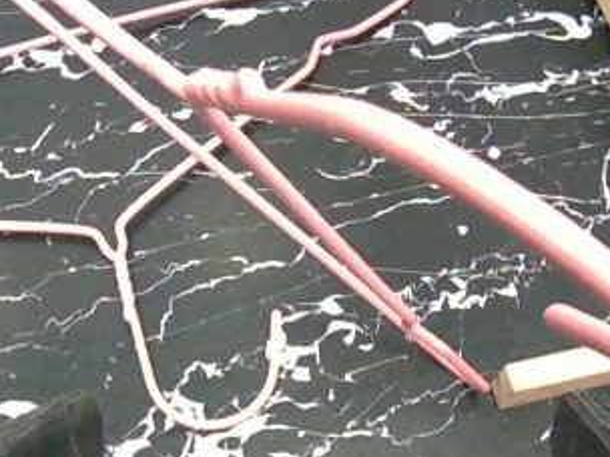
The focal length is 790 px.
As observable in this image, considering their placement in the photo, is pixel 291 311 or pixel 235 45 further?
pixel 235 45

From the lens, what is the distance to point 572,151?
39.4cm

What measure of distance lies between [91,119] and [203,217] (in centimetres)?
7.8

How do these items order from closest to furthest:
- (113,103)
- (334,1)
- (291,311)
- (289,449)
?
(289,449) < (291,311) < (113,103) < (334,1)

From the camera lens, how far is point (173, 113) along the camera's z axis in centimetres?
39.9

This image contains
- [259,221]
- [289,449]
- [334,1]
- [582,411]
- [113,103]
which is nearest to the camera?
[582,411]

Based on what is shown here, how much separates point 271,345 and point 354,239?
6.4 centimetres

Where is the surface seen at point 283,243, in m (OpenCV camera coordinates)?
(-0.009, 0.007, 0.364)

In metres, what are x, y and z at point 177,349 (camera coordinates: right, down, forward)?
(-0.054, 0.052, 0.336)

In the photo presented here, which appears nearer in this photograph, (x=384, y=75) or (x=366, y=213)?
(x=366, y=213)

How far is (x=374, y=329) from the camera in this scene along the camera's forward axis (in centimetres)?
34.3

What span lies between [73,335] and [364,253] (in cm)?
13.1

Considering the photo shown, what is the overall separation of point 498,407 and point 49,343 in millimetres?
192

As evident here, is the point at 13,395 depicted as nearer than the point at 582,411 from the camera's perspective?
No

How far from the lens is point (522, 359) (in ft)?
1.103

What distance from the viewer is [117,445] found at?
0.315 meters

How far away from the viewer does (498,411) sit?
324 millimetres

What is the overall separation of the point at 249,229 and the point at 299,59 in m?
0.104

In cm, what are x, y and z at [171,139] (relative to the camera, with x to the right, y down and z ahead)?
(-6.3, -4.2, 39.1)

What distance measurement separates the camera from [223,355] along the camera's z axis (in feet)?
1.099

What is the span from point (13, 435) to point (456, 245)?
27.6 centimetres

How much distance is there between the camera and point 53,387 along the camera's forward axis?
1.074ft

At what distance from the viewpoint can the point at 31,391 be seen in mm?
326
